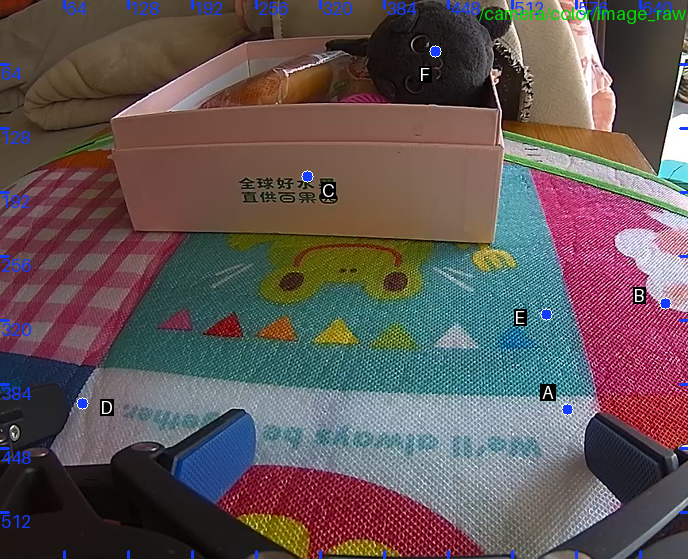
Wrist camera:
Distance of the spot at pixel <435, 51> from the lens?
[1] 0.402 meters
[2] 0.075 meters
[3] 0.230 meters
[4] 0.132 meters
[3]
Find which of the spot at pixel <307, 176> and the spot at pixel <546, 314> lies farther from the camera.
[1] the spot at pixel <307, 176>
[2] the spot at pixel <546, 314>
[1]
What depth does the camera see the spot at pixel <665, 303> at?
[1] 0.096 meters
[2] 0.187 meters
[2]
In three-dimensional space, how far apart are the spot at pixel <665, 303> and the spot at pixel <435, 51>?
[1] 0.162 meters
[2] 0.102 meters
[1]
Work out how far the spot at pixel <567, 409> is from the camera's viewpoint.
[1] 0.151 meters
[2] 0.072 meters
[1]
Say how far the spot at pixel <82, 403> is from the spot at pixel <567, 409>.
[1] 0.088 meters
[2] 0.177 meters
[2]
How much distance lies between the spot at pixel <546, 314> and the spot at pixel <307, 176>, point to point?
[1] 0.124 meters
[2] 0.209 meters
[1]
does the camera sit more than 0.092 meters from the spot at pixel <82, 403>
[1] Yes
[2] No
[1]
